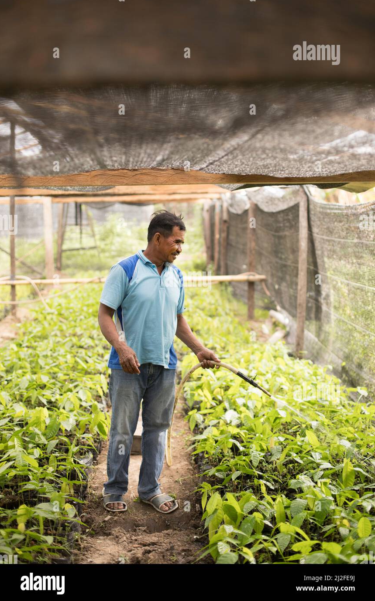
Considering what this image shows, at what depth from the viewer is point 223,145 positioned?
2.52 m

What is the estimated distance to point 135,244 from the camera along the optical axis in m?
19.7

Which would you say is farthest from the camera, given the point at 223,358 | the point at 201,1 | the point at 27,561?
the point at 223,358

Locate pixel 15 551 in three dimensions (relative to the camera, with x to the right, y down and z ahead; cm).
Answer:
(-75, 110, 220)

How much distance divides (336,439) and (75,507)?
1.66 m

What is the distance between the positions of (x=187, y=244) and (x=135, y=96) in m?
18.2

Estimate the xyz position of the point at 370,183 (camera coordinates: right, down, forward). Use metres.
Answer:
(1.18, -0.76, 3.23)

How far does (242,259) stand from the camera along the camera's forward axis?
34.4 feet

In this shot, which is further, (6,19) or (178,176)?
(178,176)

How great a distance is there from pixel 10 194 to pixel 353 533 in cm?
315

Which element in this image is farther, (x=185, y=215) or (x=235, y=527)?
(x=185, y=215)

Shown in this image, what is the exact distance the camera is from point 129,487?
11.8 feet

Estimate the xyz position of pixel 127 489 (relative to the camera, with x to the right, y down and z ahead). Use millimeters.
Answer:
(-385, 1207, 3212)

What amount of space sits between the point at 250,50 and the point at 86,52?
58 cm

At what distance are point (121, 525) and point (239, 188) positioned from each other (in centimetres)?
241

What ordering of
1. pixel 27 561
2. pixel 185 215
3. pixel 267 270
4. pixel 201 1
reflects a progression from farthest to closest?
pixel 185 215 > pixel 267 270 > pixel 27 561 > pixel 201 1

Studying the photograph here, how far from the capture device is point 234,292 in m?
11.2

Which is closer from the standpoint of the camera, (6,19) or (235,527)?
(6,19)

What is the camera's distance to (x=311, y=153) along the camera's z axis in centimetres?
261

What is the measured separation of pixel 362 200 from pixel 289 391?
226 inches

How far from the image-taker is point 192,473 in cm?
377

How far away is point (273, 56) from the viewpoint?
1.83 m

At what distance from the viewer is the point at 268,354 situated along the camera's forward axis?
5090mm
